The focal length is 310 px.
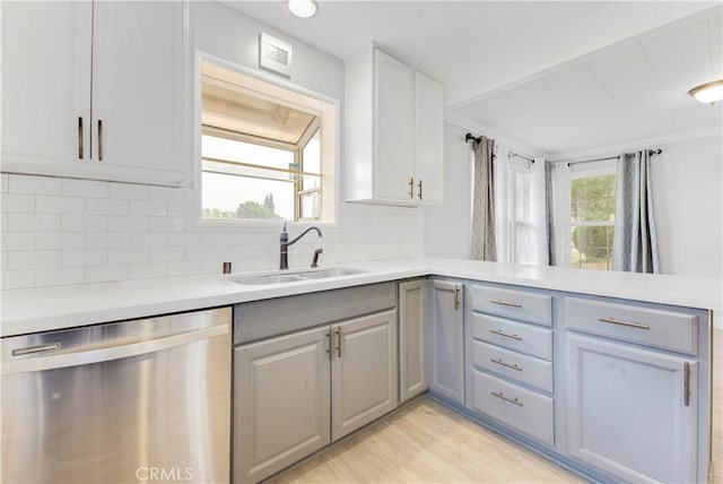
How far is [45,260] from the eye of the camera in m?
1.29

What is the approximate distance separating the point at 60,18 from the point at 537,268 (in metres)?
2.50

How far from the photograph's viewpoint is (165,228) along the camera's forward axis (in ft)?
5.21

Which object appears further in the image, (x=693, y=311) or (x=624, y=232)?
(x=624, y=232)

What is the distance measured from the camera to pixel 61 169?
1.13 m

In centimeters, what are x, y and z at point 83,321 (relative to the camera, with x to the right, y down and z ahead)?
(-81, 23, 91)

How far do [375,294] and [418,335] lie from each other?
48 centimetres

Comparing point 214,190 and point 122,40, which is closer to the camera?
point 122,40

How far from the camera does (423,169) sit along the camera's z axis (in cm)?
252

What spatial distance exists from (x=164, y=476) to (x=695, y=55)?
4119mm

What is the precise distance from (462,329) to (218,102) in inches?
80.5

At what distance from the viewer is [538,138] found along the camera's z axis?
4.41 m

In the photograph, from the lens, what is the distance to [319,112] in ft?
7.78

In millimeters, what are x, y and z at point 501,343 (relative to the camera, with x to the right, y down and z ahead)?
(764, 554, 1699)

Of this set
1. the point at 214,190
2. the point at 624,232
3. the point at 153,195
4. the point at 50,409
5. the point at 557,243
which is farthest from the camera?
the point at 557,243

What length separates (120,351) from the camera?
0.96m

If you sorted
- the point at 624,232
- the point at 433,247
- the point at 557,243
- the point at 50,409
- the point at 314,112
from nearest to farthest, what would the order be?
the point at 50,409, the point at 314,112, the point at 433,247, the point at 624,232, the point at 557,243

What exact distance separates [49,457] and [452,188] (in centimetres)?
341

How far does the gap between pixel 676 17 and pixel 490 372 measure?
84.9 inches

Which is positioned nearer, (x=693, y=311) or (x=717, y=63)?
(x=693, y=311)

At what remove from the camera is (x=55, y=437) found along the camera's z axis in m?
0.89

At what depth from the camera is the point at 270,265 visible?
1963mm

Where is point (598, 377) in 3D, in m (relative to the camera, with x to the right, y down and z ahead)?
(1.04, 0.59, 1.36)
